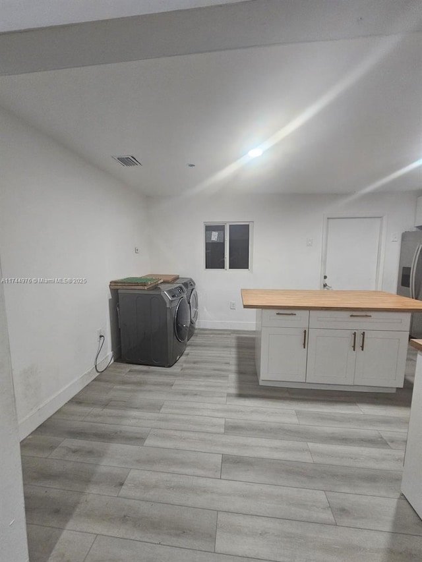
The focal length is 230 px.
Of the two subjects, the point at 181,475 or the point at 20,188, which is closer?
the point at 181,475

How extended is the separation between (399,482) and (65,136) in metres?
3.38

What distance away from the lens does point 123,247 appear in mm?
3133

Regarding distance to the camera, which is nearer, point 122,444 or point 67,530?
point 67,530

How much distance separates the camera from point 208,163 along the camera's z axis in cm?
246

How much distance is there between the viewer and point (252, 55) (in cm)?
110

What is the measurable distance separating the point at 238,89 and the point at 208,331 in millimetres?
3354

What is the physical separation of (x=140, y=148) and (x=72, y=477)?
2526 millimetres

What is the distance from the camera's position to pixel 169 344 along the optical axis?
106 inches

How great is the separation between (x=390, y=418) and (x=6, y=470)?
2.51 meters

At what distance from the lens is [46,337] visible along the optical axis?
1.89m

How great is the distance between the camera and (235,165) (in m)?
2.51

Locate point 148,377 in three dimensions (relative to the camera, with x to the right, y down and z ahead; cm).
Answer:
(-70, 106, 255)

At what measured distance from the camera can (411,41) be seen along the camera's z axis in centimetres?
104

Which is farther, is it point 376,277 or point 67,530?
point 376,277

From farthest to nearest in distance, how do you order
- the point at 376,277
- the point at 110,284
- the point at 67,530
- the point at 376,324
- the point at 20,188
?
1. the point at 376,277
2. the point at 110,284
3. the point at 376,324
4. the point at 20,188
5. the point at 67,530

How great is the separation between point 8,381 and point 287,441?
173 cm

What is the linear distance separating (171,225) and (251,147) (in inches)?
85.5

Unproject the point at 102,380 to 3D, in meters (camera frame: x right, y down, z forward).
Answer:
(-1.17, 1.07, 2.48)

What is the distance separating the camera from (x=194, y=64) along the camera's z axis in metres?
1.16

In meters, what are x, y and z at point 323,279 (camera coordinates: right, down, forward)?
(1.87, -0.03, 3.84)

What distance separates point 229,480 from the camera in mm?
1378

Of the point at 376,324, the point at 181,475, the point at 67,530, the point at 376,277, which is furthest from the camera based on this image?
the point at 376,277
